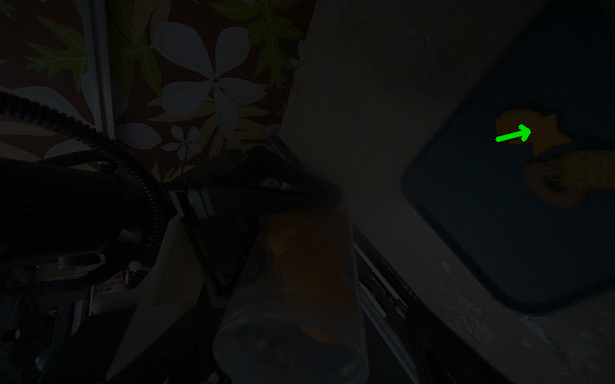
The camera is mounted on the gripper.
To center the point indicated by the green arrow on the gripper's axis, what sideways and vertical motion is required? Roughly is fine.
9 inches to the right and 1 inch up in the gripper frame.
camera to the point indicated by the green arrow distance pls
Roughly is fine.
9 inches.
